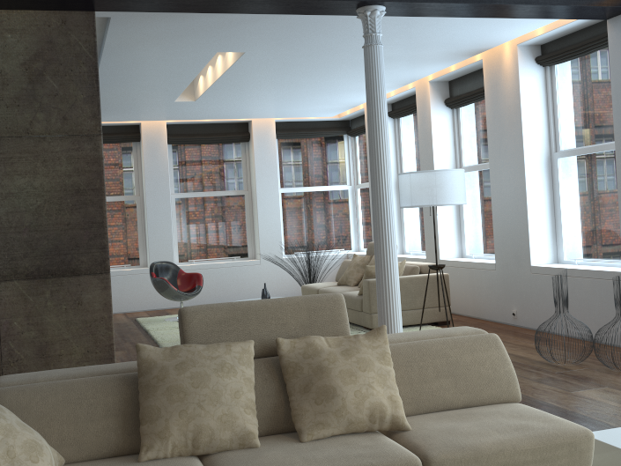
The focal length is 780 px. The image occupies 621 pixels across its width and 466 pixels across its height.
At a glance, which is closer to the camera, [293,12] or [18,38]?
[18,38]

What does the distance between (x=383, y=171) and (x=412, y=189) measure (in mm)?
2185

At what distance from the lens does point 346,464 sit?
9.71 ft

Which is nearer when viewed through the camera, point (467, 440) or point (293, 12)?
point (467, 440)

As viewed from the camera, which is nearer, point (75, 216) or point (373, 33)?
point (75, 216)

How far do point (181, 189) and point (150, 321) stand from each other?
2.84 metres

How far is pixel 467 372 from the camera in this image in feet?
12.1

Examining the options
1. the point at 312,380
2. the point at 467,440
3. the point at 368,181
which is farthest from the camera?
the point at 368,181

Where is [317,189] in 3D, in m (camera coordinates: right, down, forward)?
(0.12, -0.75, 13.60)

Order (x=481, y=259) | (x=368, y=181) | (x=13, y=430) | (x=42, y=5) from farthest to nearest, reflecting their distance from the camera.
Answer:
(x=368, y=181) → (x=481, y=259) → (x=42, y=5) → (x=13, y=430)

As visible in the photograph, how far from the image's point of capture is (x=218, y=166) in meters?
13.1

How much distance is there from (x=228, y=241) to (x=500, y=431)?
33.2 ft

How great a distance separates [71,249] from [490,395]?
3.21 metres

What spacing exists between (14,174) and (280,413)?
3.06m

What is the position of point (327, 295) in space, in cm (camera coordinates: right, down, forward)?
(8, 29, 370)

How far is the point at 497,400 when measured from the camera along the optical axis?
3.70 m

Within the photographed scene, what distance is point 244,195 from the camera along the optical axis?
43.3 feet

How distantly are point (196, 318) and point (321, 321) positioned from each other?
0.58 meters

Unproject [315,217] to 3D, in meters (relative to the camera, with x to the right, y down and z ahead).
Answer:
(0.09, -0.28, 13.60)

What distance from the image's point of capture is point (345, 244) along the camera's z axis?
45.2 ft

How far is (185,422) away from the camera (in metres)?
3.12

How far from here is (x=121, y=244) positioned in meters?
12.6

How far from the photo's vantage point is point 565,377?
596 centimetres
